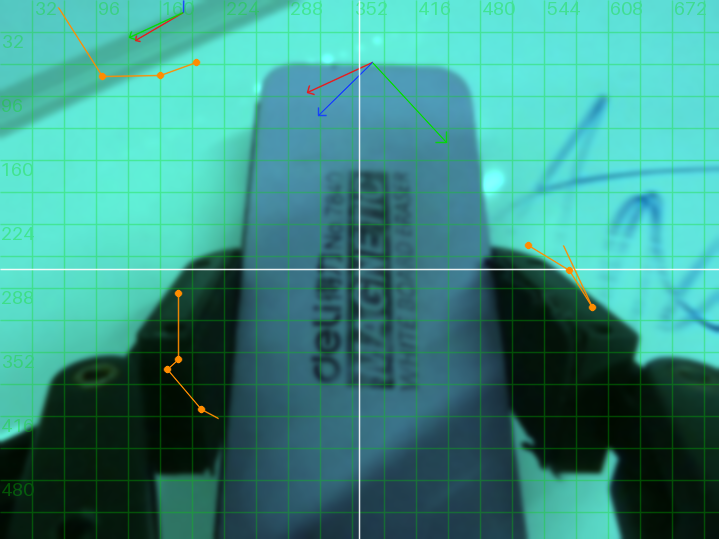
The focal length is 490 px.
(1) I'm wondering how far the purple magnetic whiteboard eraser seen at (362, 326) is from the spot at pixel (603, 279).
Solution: It's about 8.0 centimeters.
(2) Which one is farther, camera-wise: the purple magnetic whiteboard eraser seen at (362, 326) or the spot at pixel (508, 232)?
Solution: the spot at pixel (508, 232)
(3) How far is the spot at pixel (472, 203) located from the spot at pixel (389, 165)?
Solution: About 1.8 centimeters.
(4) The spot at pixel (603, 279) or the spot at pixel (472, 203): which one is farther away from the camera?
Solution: The spot at pixel (603, 279) is more distant.
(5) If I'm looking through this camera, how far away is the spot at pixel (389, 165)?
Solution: Close to 9.6 centimeters.
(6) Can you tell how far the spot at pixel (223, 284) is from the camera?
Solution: I'd say 7.9 centimeters.
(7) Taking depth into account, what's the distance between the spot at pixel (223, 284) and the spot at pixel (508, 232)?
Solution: About 8.6 centimeters apart.
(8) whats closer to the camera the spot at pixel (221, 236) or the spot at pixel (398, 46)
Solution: The spot at pixel (221, 236) is in front.
